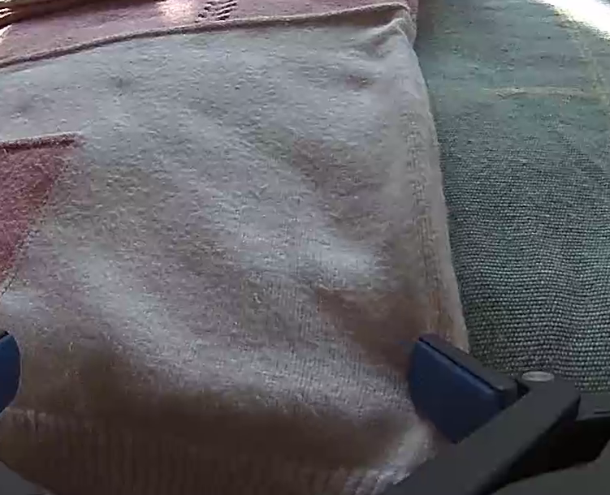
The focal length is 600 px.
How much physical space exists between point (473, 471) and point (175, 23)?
1.042 feet

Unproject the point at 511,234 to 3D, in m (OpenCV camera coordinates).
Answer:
(0.067, -0.003, 0.188)

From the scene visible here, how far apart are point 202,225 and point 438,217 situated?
77 mm

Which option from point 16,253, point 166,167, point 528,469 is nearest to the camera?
point 528,469

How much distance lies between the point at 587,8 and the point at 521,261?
8.37 inches

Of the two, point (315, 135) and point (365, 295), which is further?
point (315, 135)

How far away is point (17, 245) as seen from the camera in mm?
203

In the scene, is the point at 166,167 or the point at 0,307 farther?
the point at 166,167

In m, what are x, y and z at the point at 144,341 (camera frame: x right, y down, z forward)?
(-0.046, 0.028, 0.169)

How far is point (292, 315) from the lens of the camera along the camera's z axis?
17.3cm

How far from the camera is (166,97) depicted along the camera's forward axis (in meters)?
0.261

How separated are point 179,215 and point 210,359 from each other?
61 mm

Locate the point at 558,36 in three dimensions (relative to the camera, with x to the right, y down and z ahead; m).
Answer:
(0.134, -0.105, 0.281)

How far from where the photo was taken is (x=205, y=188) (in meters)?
0.214

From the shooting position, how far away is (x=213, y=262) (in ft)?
0.617

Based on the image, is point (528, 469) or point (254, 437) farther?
point (254, 437)

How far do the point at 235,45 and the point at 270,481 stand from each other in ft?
0.714

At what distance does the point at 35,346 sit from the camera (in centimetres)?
17.2

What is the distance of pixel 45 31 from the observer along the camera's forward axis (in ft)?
1.192

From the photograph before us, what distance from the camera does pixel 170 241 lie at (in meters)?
0.197

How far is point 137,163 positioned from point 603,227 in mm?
173

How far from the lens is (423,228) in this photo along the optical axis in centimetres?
18.4

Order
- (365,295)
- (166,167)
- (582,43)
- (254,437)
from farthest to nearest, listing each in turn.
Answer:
(582,43), (166,167), (365,295), (254,437)
